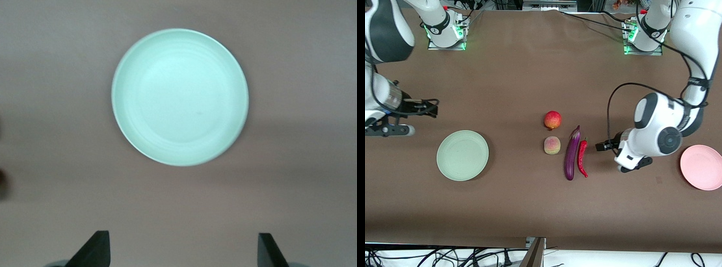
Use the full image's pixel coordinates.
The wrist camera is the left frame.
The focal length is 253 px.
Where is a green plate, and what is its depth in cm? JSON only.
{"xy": [180, 96], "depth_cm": 44.1}
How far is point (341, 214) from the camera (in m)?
0.502
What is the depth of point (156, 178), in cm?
48.6
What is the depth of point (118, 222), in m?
0.512
